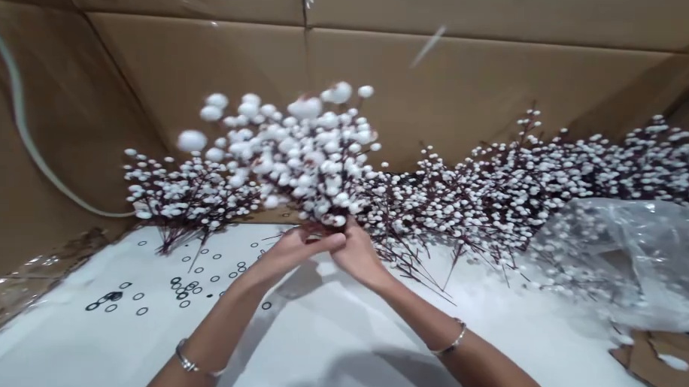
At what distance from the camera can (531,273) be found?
423 millimetres

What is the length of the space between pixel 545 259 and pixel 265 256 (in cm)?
50.2

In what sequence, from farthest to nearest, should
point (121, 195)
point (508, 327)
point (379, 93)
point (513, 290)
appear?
point (379, 93), point (121, 195), point (513, 290), point (508, 327)

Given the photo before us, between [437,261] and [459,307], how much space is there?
0.361 feet

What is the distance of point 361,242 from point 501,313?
292 mm

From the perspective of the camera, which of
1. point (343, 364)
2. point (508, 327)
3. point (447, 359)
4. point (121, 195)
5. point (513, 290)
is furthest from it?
point (121, 195)

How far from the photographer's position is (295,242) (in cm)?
29.6

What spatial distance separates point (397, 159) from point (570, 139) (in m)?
0.41

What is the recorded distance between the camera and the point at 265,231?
0.53m

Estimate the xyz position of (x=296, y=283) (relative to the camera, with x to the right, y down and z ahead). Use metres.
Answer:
(-0.081, 0.207, 0.408)

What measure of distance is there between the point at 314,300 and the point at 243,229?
261mm

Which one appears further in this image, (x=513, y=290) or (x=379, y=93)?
(x=379, y=93)

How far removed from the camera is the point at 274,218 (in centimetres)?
55.9

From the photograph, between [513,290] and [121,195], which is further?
[121,195]

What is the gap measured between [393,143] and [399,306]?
1.651ft

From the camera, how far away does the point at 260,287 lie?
0.876 ft

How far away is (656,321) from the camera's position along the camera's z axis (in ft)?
0.83

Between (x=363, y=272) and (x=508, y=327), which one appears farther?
(x=508, y=327)

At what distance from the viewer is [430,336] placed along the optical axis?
252 millimetres

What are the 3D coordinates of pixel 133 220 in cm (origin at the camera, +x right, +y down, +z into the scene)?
(-44.8, 7.9, 54.0)

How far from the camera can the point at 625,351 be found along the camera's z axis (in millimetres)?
300

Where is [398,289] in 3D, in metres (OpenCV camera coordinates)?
(0.064, 0.149, 0.269)

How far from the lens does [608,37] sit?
0.40 metres
